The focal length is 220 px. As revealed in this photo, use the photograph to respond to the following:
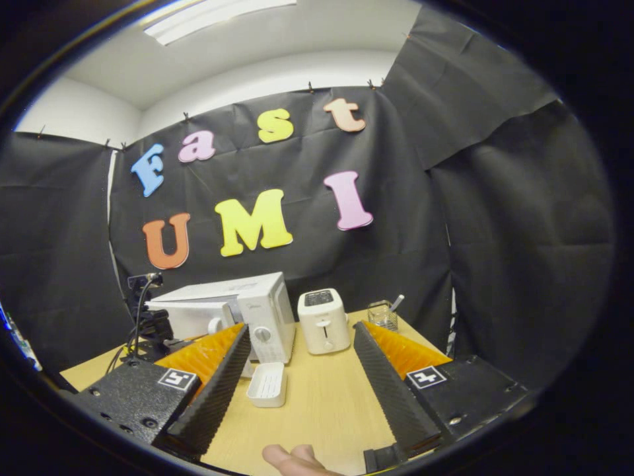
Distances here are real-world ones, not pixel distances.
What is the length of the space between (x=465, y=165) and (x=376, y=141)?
498 millimetres

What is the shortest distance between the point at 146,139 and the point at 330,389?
1.755m

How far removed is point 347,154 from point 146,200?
118.2 centimetres

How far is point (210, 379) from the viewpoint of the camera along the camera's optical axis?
6.7 centimetres

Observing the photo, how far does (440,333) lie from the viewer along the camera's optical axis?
91.9 centimetres

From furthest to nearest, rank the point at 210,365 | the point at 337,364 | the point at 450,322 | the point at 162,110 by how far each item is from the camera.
1. the point at 162,110
2. the point at 450,322
3. the point at 337,364
4. the point at 210,365

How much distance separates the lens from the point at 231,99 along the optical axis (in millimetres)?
1135

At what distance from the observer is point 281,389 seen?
331 millimetres

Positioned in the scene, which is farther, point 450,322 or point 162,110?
point 162,110

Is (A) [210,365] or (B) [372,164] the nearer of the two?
(A) [210,365]

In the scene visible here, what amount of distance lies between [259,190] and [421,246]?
861 millimetres

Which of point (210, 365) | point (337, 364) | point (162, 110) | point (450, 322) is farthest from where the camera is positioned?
point (162, 110)

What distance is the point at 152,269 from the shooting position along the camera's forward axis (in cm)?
88.5

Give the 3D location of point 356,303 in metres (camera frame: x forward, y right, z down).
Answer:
(0.940, 0.190, 0.347)

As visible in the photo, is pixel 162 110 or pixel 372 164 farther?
pixel 162 110

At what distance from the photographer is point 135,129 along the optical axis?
1179mm

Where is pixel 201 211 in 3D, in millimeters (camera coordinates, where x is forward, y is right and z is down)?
(984, -600, -164)

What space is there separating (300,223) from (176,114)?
1.521 meters

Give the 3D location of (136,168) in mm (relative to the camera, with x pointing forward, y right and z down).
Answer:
(919, -1140, -530)

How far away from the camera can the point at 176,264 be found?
92.6 centimetres

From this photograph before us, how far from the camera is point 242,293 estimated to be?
489 millimetres

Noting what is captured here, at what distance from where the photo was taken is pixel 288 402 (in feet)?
1.020

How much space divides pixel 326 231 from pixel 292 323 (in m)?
0.490
